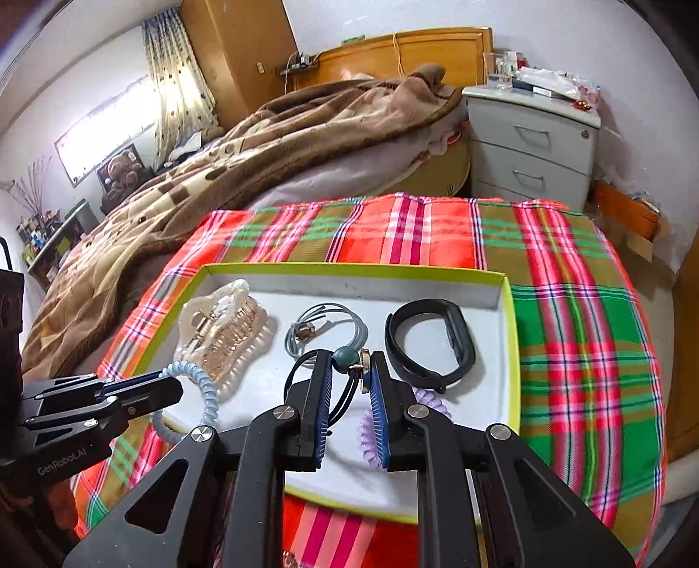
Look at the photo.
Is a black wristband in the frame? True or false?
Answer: true
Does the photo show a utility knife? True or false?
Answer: false
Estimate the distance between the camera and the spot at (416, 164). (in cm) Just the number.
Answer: 63.3
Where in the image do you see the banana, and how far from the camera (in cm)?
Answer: not in view
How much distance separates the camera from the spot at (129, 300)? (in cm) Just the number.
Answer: 39.9
